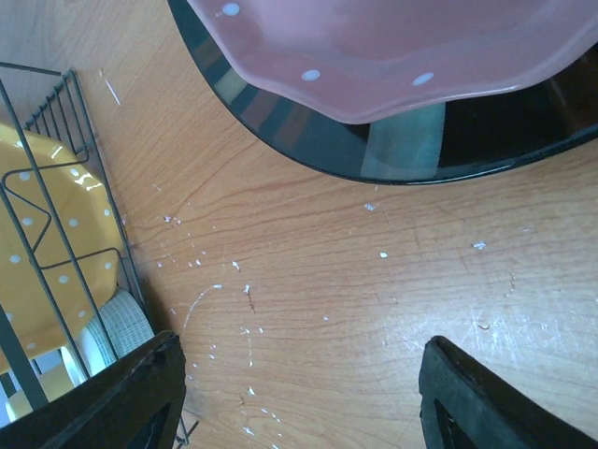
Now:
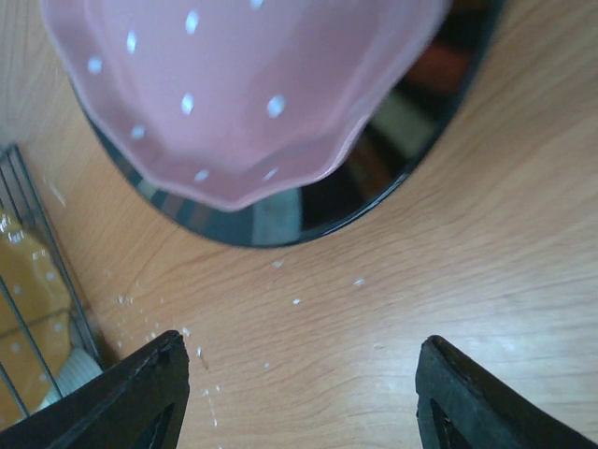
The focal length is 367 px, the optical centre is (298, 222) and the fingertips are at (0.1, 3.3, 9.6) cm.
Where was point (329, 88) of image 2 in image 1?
out of view
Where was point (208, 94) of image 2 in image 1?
out of view
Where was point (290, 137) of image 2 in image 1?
[460, 29]
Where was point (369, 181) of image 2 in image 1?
[577, 107]
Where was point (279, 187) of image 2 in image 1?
[435, 98]
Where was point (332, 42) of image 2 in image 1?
out of view
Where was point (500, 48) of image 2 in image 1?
out of view
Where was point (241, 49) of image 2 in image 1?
out of view
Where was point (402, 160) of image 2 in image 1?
out of view
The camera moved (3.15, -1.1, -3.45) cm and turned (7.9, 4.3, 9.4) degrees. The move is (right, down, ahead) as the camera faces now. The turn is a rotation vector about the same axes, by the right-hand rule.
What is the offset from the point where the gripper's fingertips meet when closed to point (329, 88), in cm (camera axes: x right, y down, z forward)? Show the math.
In image 1: out of view, so can't triangulate
Depth by eye ≈ 12.6 cm
Right of the camera = (x - centre x) · depth / focal length = (329 - 298) · 12.6 / 367 = 1.1 cm
Down from the camera = (y - centre y) · depth / focal length = (88 - 222) · 12.6 / 367 = -4.6 cm
From the fingertips = (right, down, depth) - fingertips = (1.1, -4.6, 12.6) - (0.1, 3.3, 9.6) = (1.0, -7.9, 3.0) cm
If I closed now, would that point be between the fingertips? no
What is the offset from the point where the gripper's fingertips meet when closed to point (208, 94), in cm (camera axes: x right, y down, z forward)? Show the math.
In image 1: out of view, so can't triangulate
Depth by eye ≈ 15.7 cm
Right of the camera = (x - centre x) · depth / focal length = (208 - 298) · 15.7 / 367 = -3.9 cm
Down from the camera = (y - centre y) · depth / focal length = (94 - 222) · 15.7 / 367 = -5.5 cm
From the fingertips = (right, down, depth) - fingertips = (-3.9, -5.5, 15.7) - (0.1, 3.3, 9.6) = (-4.0, -8.8, 6.1) cm
If I closed now, would that point be between the fingertips? no
